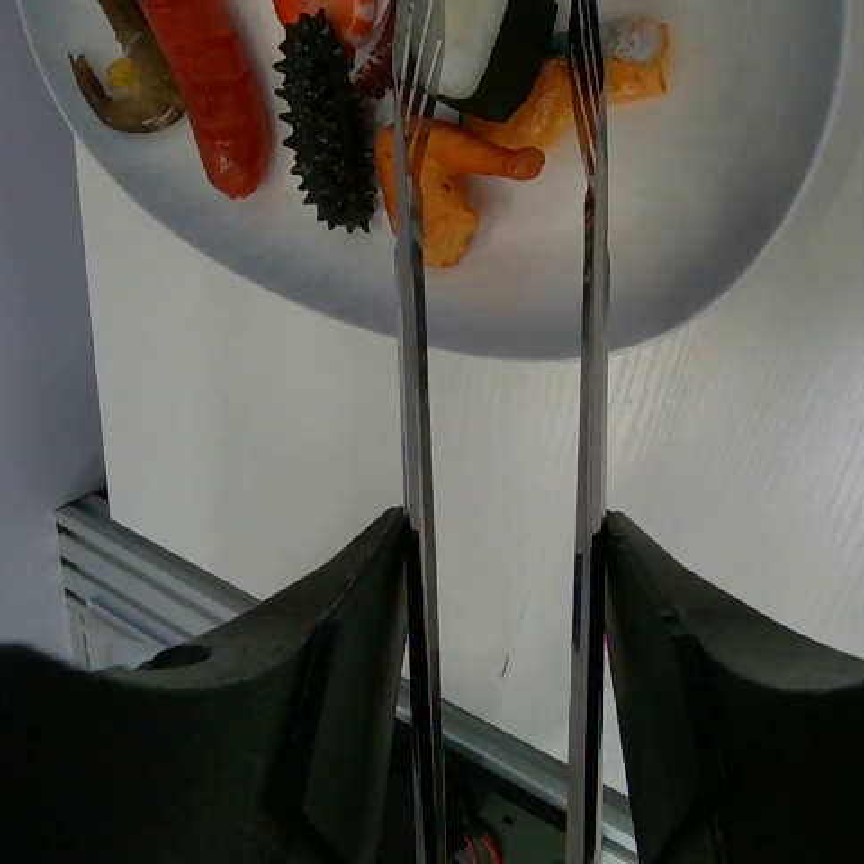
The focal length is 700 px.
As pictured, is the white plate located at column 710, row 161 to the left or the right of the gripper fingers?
right
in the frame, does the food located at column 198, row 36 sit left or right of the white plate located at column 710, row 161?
left
